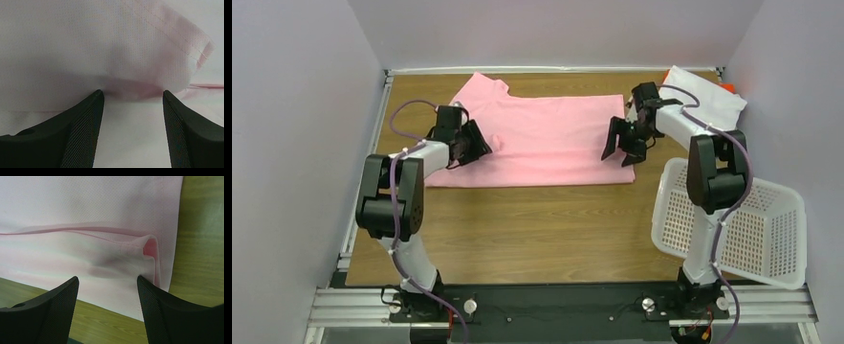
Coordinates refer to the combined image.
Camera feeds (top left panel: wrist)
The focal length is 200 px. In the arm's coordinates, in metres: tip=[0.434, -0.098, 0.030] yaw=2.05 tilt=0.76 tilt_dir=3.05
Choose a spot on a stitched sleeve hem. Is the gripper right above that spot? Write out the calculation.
Stitched sleeve hem: at (179, 39)
Where the gripper would land: (122, 87)
Gap right in the picture ≈ 0.054 m
Gap up in the picture ≈ 0.036 m
Picture right, in the arm's axes = (cos(yaw), sin(yaw)) = (cos(2.05), sin(2.05)) = (-0.461, 0.887)
Picture up, in the arm's axes = (-sin(yaw), cos(yaw)) = (-0.887, -0.461)
Move = gap right * picture right + gap up * picture up = 0.054 * (-0.461, 0.887) + 0.036 * (-0.887, -0.461) = (-0.057, 0.031) m
Target = tip + move = (0.434, -0.098) + (-0.057, 0.031) = (0.377, -0.067) m
Length of the move = sqrt((-0.057)^2 + 0.031^2) = 0.065 m
Lined up (within 0.02 m)? 0.065 >= 0.02, so no
